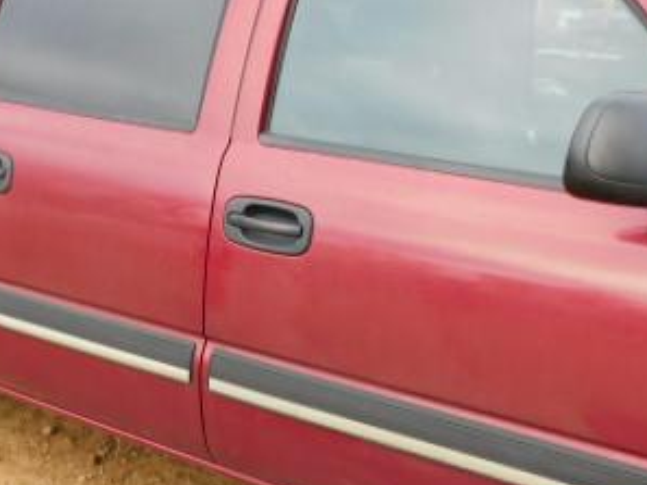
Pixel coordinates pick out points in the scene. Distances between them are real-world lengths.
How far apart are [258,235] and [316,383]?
1.19 ft

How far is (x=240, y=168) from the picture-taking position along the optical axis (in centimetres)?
214

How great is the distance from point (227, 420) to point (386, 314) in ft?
1.76

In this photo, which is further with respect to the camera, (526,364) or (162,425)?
(162,425)

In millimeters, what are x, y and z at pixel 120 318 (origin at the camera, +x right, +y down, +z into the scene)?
(-521, 196, 2328)

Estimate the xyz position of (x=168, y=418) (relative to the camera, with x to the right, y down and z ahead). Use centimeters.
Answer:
(-40, 46, 236)

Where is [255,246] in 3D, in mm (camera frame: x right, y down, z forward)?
(-156, 10, 2098)

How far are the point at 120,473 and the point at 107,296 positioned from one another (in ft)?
3.22

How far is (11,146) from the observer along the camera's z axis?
2421 mm

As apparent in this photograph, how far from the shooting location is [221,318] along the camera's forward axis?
217cm

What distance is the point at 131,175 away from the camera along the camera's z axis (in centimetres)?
225

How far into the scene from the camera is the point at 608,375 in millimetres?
1808

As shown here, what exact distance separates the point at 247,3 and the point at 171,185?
474mm

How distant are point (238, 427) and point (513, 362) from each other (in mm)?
718

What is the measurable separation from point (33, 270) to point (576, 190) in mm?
1429

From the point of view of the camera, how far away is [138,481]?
3011 millimetres

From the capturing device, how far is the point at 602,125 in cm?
167

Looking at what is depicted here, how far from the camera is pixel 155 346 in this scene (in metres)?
2.28

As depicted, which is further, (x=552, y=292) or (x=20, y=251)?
(x=20, y=251)

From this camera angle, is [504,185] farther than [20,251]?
No

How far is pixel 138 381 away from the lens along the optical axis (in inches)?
92.2
